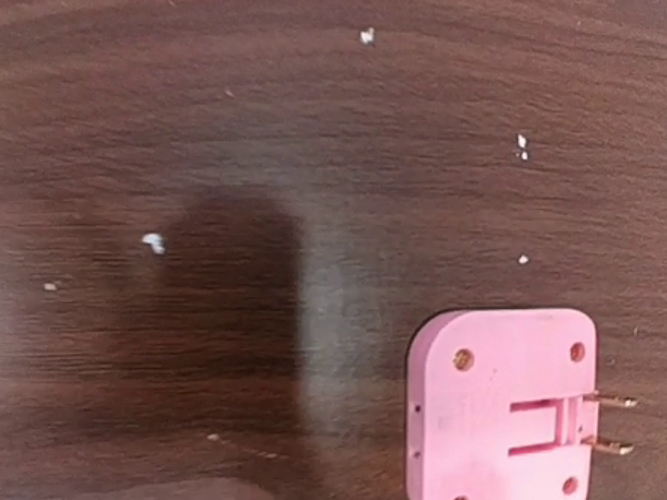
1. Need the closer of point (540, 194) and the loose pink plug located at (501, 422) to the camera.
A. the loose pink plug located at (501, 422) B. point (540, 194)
A.
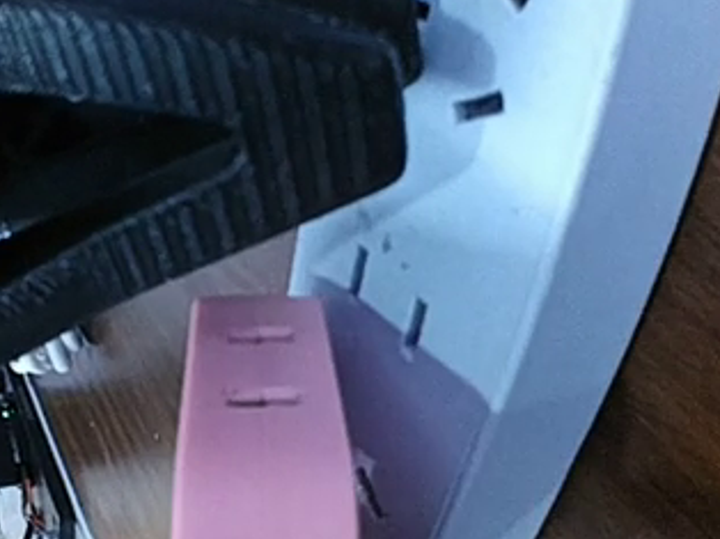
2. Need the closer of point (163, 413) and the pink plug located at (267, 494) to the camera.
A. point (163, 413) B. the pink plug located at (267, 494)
B.
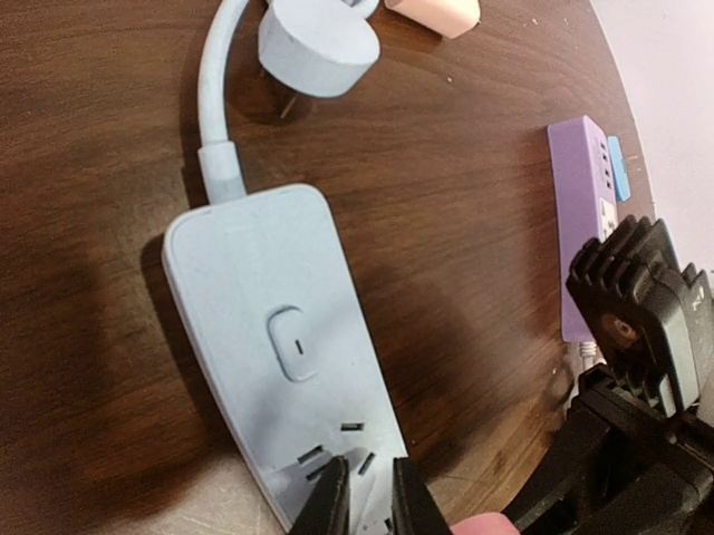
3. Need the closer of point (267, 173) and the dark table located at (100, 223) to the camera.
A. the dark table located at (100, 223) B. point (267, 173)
A.
